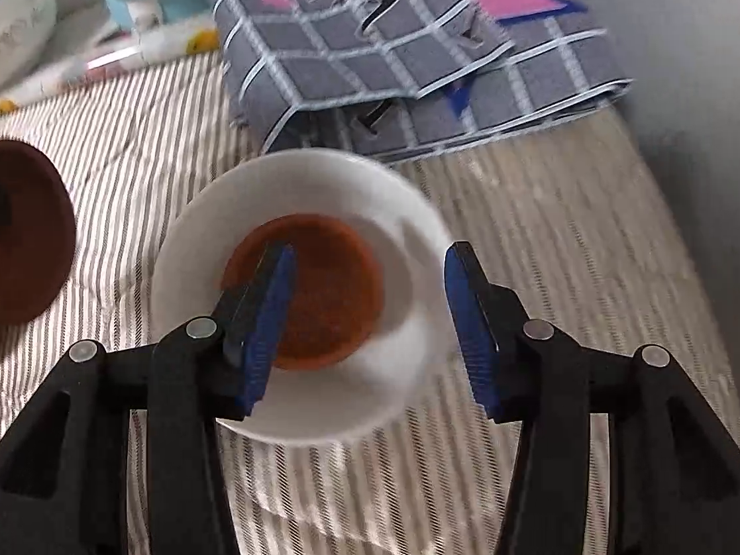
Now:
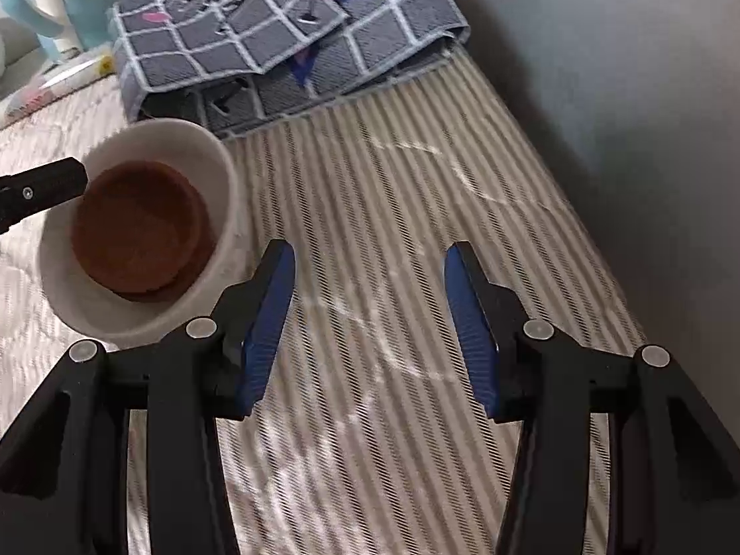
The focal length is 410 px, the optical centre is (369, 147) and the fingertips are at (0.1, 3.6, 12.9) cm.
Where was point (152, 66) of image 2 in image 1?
[300, 73]
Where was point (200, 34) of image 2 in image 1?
[340, 35]
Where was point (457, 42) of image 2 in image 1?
[616, 95]
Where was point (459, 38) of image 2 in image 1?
[620, 93]
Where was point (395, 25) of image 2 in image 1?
[561, 67]
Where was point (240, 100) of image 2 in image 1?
[388, 122]
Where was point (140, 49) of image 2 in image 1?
[273, 43]
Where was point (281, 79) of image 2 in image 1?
[435, 104]
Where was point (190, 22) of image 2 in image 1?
[323, 17]
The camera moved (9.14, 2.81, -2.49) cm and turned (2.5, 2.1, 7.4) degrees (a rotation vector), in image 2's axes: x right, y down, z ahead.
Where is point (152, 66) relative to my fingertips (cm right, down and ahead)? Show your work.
Same point in image 1: (300, 73)
Lens distortion: too large to triangulate
Depth: about 23.5 cm
Right of the camera: about -14.1 cm
Down from the camera: about -5.2 cm
Offset = (right, down, depth) - fingertips = (-14.1, -5.2, 23.5) - (0.1, 3.6, 12.9) = (-14.2, -8.8, 10.6) cm
Between the fingers? no
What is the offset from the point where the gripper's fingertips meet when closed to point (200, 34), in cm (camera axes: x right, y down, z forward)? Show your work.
Same point in image 1: (340, 35)
Lens distortion: too large to triangulate
Depth: about 28.3 cm
Right of the camera: about -12.9 cm
Down from the camera: about -8.5 cm
Offset = (right, down, depth) - fingertips = (-12.9, -8.5, 28.3) - (0.1, 3.6, 12.9) = (-13.0, -12.1, 15.4) cm
Between the fingers? no
